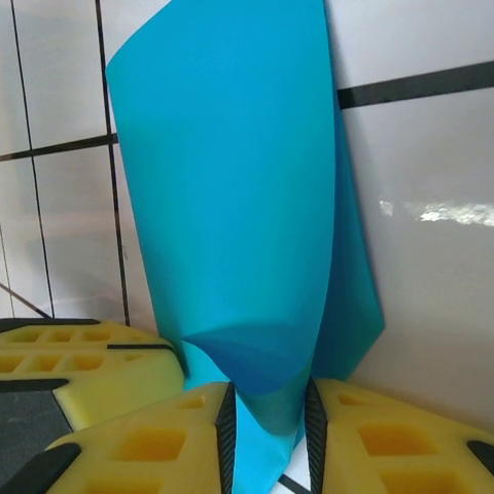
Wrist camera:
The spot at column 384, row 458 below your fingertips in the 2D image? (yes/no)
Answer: Yes.
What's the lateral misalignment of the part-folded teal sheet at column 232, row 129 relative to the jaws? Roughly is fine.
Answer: I'd say 1 centimeter left.
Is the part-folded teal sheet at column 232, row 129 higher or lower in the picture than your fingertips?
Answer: The part-folded teal sheet at column 232, row 129 is higher in the picture.
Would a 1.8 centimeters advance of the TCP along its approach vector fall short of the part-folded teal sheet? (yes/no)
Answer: Yes
